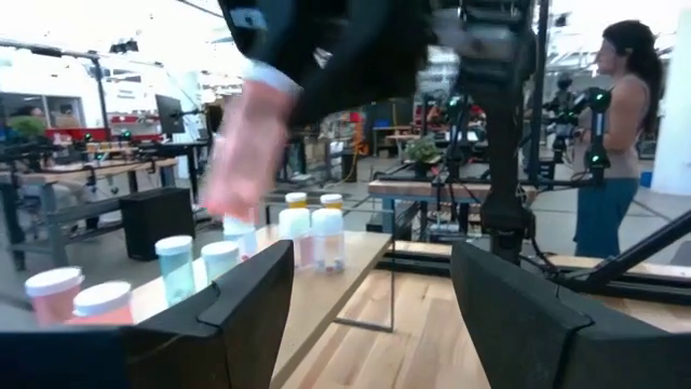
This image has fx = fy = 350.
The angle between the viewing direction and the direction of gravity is 79°.
